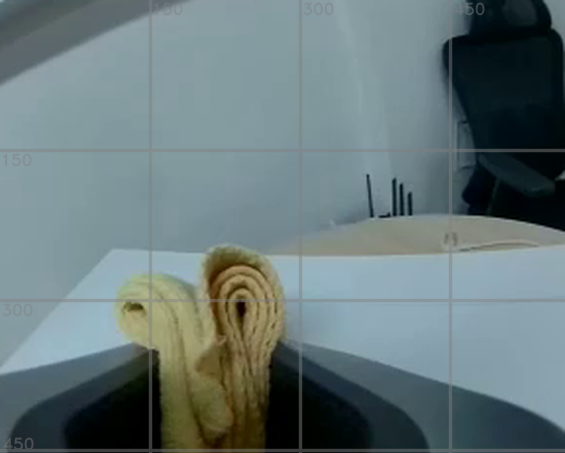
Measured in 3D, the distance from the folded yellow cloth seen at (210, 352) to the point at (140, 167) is 36.3in.
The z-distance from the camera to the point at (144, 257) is 9.8in.
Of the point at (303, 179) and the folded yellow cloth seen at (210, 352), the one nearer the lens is the folded yellow cloth seen at (210, 352).
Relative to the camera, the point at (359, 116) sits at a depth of 41.0in.
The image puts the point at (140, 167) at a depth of 34.2in.
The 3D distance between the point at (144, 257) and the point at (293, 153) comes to 33.1in.
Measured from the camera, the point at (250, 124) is 36.3in away.
